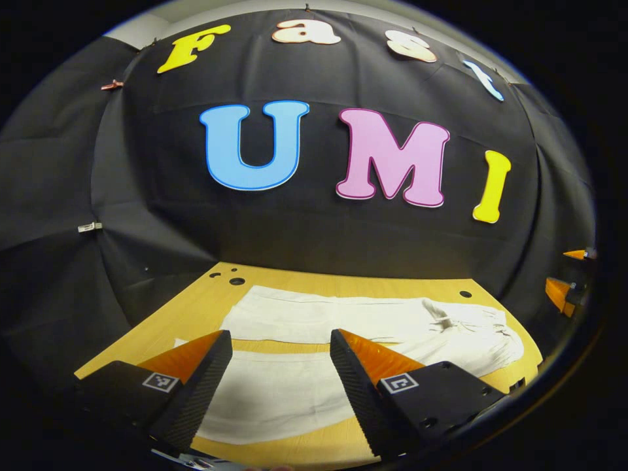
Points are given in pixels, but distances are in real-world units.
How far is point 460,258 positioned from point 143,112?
1332 mm

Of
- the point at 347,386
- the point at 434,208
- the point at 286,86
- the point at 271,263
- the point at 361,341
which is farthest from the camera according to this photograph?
the point at 271,263

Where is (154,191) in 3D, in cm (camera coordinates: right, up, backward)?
(-56.8, 19.1, -58.2)

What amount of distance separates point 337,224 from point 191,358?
0.563 meters

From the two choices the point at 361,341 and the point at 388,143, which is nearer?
the point at 361,341

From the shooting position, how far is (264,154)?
1.729 feet

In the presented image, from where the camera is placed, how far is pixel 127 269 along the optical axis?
559 millimetres

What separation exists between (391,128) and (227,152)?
1.528 ft

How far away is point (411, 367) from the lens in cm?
8.7

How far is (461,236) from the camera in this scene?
0.608m

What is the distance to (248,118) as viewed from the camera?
48.4 centimetres

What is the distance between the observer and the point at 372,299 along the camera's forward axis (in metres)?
0.577

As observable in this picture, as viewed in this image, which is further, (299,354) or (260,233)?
(260,233)

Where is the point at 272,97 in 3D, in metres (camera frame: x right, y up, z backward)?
(-0.096, 0.438, -0.454)

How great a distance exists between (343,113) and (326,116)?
4.6cm

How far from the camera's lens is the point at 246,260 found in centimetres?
71.1

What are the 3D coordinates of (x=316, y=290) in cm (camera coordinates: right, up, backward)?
(1.2, -19.0, -62.4)

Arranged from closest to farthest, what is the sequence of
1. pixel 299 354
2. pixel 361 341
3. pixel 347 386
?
pixel 347 386
pixel 361 341
pixel 299 354

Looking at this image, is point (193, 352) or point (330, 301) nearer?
point (193, 352)

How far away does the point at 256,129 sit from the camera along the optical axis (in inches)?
19.62

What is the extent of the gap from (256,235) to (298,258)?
0.531 feet

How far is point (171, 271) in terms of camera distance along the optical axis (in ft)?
2.236

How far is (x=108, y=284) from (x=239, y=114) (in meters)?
0.848
